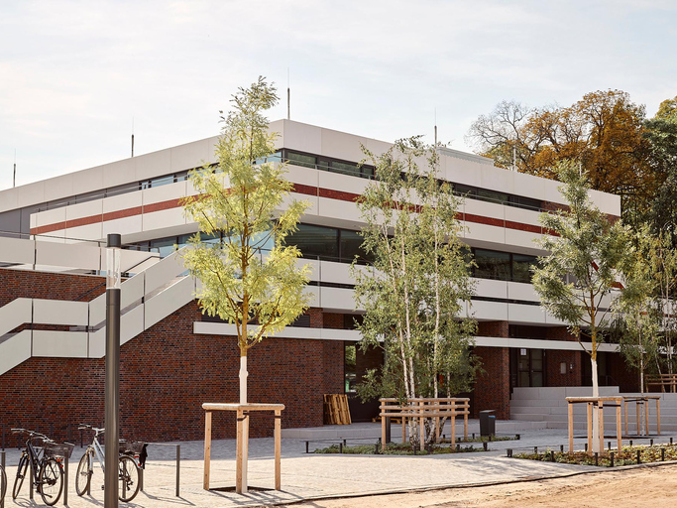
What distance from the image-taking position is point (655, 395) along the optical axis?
101 feet

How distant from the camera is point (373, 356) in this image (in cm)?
3278

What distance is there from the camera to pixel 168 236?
104 ft

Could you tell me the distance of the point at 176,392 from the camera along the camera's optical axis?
24.7 meters

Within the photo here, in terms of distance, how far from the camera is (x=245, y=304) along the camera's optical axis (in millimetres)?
14694

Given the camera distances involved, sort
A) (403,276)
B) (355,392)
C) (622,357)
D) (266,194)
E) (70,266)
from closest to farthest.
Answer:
(266,194), (403,276), (70,266), (355,392), (622,357)

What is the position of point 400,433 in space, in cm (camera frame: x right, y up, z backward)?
(197, -564, -2755)

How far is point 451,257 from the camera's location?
21.7m

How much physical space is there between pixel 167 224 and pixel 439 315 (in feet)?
39.9

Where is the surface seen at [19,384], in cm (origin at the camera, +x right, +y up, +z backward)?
(-801, -327, -2197)

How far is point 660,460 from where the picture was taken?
1766cm

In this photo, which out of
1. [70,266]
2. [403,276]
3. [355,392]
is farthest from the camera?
[355,392]

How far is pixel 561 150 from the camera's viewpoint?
47.3 meters

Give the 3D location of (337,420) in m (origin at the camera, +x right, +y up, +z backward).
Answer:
(-0.03, -5.64, -29.69)

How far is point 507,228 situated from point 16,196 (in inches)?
807

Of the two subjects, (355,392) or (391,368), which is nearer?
(391,368)

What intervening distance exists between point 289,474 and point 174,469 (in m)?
2.50

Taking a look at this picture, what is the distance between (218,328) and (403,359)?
269 inches

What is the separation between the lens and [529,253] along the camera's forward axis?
38.2 metres

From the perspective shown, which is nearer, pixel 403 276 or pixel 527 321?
pixel 403 276

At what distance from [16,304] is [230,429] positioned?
24.9 ft

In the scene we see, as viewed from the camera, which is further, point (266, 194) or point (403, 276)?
point (403, 276)

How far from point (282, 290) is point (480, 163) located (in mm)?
25005
